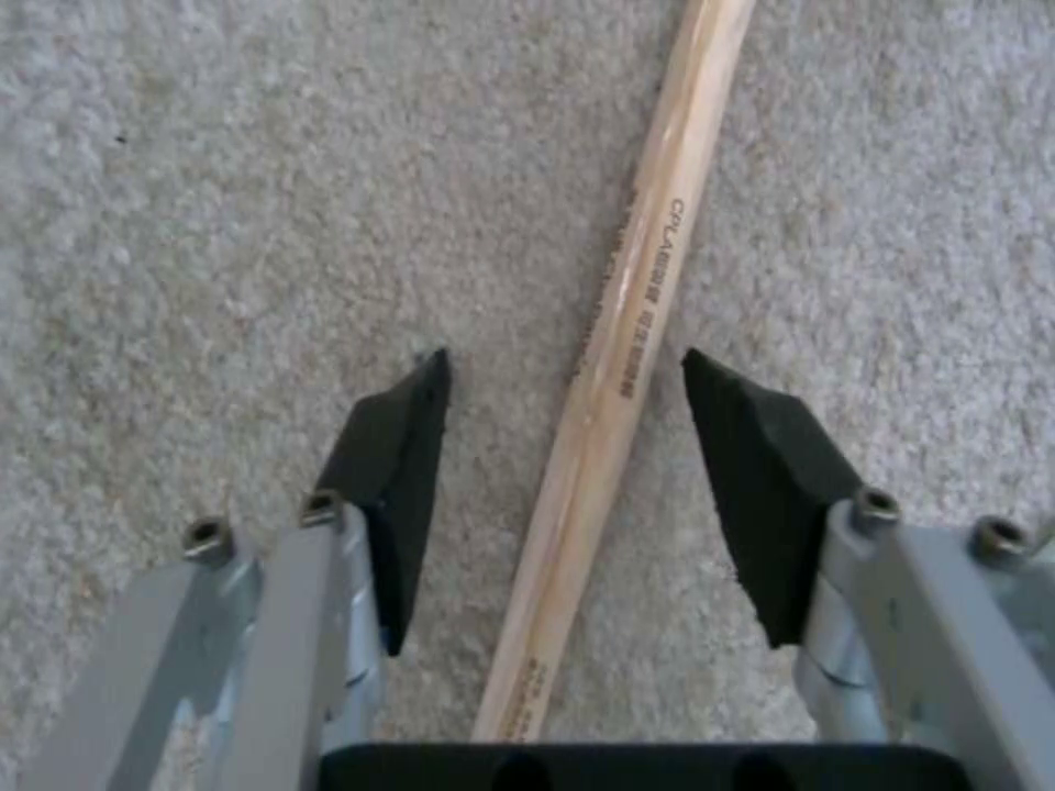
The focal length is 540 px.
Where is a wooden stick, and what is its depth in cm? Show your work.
Pixel: (626, 331)
Opposite edges: (580, 359), (649, 380)
Size in pixels = sqrt((649 - 580)^2 + (380 - 359)^2) = 72 px
Physical size ≈ 1.7 cm
Depth = focal length * physical size / size in pixels = 540 * 1.7 / 72 = 12.8 cm
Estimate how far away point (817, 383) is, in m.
0.14
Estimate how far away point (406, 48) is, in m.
0.13
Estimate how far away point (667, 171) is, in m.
0.13
